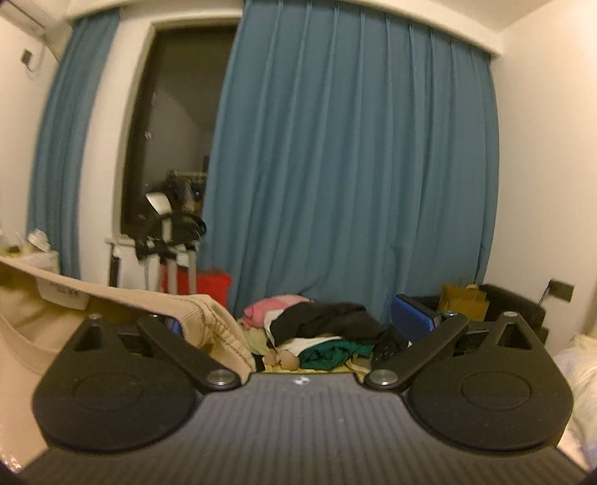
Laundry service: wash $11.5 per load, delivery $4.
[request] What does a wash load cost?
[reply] A wash load costs $11.5.
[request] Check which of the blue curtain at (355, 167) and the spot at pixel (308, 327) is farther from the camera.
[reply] The blue curtain at (355, 167)
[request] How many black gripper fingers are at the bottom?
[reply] There are two black gripper fingers.
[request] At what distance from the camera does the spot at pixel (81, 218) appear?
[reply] Around 1.39 metres
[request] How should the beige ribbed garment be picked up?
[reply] Pinch a fold and lift gently
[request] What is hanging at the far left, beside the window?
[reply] A blue curtain
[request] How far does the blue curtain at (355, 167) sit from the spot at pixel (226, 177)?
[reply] Around 0.65 metres
